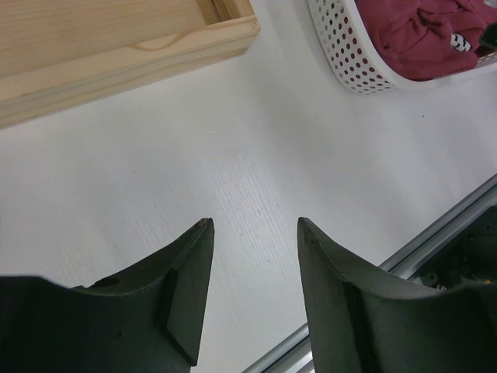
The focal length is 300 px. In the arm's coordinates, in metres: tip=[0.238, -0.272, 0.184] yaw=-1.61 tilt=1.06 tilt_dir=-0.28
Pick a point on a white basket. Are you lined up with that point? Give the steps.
White basket: pixel (354, 60)
Where the gripper would land if lowered vertically: (191, 228)
Offset right in the picture ≈ 0.158 m
Offset up in the picture ≈ 0.180 m
Picture right, in the arm's axes = (cos(yaw), sin(yaw)) = (cos(-1.61), sin(-1.61)) = (-0.039, -0.999)
Picture up, in the arm's axes = (-sin(yaw), cos(yaw)) = (0.999, -0.039)
Move = offset right × picture right + offset up × picture up = 0.158 × (-0.039, -0.999) + 0.180 × (0.999, -0.039) = (0.174, -0.165) m
Target = tip + move = (0.238, -0.272) + (0.174, -0.165) = (0.412, -0.437) m
Length of the move = √(0.174² + (-0.165)²) = 0.240 m
Lined up (within 0.02 m)? 0.240 ≥ 0.02, so no
